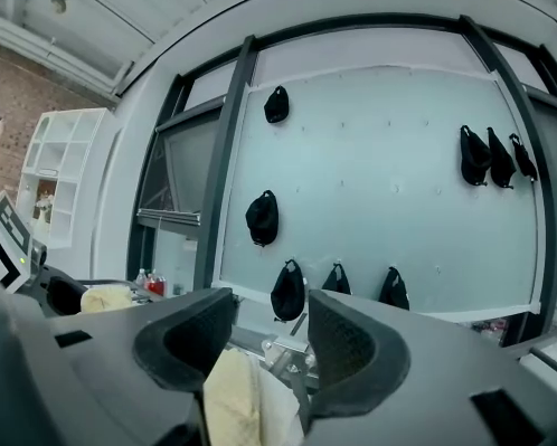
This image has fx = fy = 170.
[INFO] depth of point (288, 319): 68.3 centimeters
[INFO] range to point (178, 236): 121.3 centimeters
[INFO] nearest to cam (point (402, 272)|point (192, 155)): Point (402, 272)
[INFO] point (280, 114) depth: 80.2 centimeters
[INFO] camera-to-point (180, 103) distance: 134.4 centimeters
[INFO] estimated 3D distance, point (280, 114) to point (180, 103): 133.0 centimeters
